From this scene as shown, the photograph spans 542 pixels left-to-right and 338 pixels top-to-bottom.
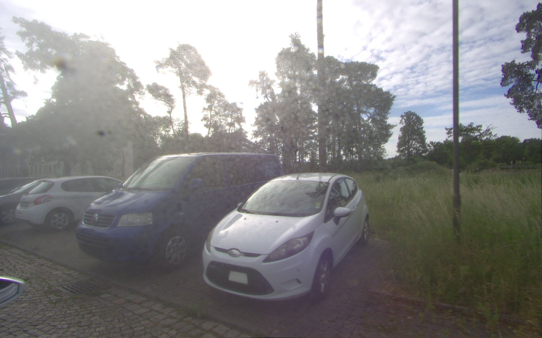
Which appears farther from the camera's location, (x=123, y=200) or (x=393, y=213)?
(x=393, y=213)

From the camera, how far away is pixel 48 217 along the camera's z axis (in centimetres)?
752

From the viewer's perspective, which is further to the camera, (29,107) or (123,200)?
(29,107)

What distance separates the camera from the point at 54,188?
7.78 m

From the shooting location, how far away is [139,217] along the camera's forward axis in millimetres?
4190

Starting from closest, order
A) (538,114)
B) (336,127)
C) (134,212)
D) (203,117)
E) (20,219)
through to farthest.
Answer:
(134,212) < (20,219) < (538,114) < (336,127) < (203,117)

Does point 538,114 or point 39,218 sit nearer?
point 39,218

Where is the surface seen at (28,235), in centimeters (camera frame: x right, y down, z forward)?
(-642, 155, 733)

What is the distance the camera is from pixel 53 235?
727 cm

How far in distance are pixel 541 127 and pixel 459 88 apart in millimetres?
43614

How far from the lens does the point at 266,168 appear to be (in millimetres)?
6865

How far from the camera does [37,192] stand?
25.1ft

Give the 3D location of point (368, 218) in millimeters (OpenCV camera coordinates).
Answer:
(1970, 867, 5639)

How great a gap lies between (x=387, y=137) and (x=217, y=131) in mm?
41709

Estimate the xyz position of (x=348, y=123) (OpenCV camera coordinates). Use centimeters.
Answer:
(1234, -783, 4408)

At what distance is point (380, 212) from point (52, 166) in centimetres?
8594

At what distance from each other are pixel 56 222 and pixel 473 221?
31.9ft

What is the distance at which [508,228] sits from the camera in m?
3.45

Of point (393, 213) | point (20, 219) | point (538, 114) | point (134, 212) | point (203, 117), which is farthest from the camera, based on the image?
point (203, 117)

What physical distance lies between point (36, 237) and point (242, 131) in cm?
5534

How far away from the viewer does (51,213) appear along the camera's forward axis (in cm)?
759

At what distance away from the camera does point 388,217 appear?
6.61m

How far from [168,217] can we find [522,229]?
486 centimetres
